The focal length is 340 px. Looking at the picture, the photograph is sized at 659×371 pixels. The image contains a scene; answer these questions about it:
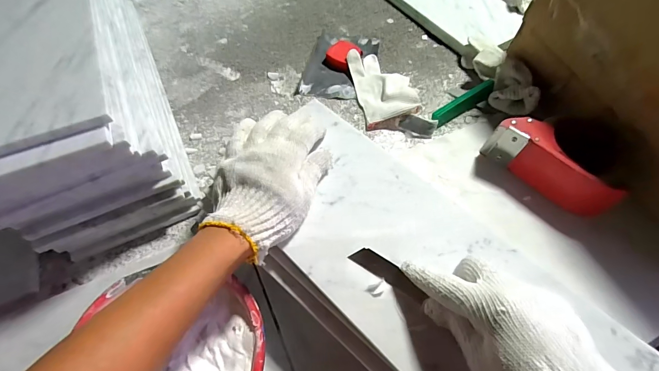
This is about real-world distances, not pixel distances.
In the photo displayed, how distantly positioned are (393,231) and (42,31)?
0.400 meters

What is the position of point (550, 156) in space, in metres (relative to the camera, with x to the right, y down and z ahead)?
(0.257, -0.033, 0.399)

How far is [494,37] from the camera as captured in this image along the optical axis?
583 mm

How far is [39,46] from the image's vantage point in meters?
0.329

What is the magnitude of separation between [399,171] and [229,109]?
0.298 metres

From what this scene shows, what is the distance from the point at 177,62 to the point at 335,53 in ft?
0.884

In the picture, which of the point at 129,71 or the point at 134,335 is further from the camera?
the point at 129,71

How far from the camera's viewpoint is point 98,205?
0.351 metres

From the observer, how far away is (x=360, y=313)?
0.280 metres

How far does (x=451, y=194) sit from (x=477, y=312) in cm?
20.1

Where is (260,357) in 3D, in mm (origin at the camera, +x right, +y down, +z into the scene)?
(-58, 144, 288)

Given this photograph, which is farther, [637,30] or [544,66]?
[544,66]

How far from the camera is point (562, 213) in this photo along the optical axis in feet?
1.388

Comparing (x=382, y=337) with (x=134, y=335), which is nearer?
(x=134, y=335)

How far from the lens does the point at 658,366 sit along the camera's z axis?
26.0cm

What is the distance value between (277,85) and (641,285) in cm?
54.6

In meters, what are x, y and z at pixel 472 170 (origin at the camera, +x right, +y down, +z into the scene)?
(0.188, -0.019, 0.450)

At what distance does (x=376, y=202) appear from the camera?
333 mm

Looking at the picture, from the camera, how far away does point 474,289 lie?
0.778 feet

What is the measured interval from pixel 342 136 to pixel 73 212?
0.929 ft

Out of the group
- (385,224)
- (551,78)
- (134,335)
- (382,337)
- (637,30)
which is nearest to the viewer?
(134,335)

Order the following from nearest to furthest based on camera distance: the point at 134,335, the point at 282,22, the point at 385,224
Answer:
1. the point at 134,335
2. the point at 385,224
3. the point at 282,22

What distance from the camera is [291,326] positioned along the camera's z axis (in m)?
0.347
